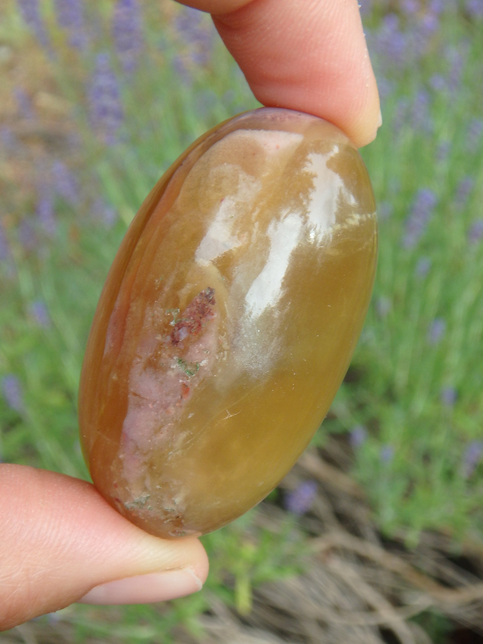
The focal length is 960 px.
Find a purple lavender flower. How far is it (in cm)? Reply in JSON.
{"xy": [105, 101], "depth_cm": 41.3}
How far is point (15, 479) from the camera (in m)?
0.25
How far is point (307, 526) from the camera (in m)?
0.39
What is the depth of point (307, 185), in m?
0.24
